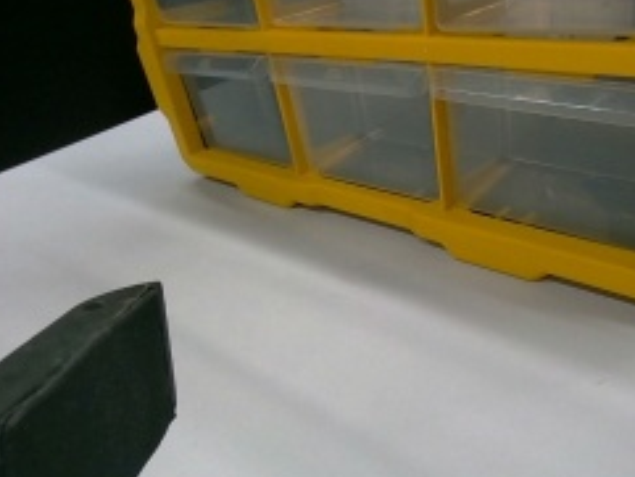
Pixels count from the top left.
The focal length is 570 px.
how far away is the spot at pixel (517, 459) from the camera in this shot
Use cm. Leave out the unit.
19.4
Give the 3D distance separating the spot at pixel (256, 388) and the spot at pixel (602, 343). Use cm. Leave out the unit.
15.3
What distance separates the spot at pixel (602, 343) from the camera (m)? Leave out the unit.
0.231
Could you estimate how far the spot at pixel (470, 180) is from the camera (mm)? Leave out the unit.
296
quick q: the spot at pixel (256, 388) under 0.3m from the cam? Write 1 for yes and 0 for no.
1
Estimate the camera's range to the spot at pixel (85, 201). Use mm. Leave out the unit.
493
